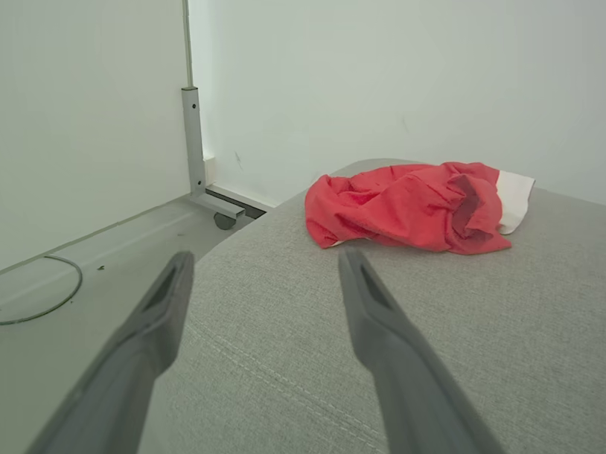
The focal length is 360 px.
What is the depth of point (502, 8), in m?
0.588
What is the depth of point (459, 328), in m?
0.275
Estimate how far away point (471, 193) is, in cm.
33.3
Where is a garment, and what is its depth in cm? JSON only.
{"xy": [406, 205], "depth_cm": 34.4}
